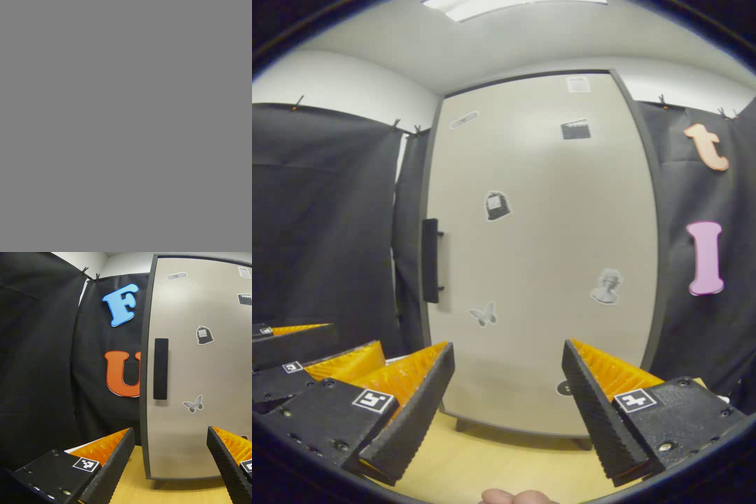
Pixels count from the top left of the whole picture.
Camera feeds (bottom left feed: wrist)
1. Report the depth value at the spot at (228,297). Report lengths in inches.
9.9
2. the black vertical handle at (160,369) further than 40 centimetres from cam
No
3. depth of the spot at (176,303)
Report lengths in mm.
298
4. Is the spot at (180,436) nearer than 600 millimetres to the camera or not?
Yes
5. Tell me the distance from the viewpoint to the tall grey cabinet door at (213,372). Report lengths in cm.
28.5
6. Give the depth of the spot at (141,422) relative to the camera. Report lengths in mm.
354
